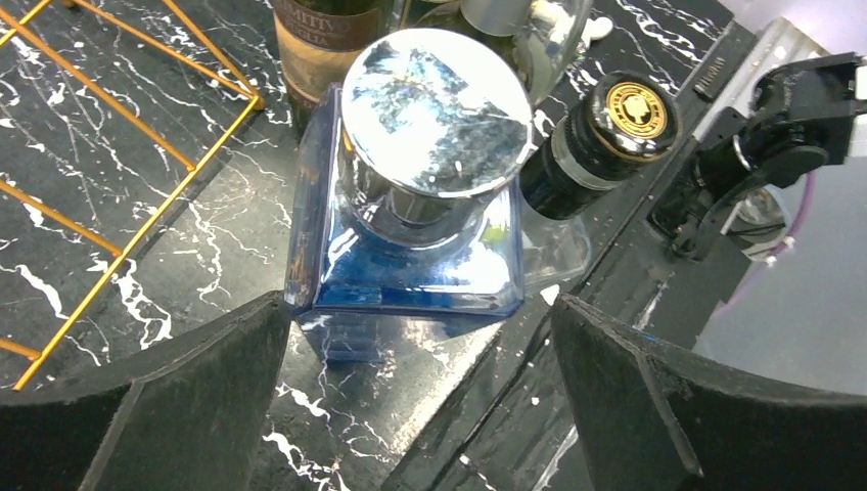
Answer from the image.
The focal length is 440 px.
the blue square bottle at [409, 246] distance from lens:
3.8 in
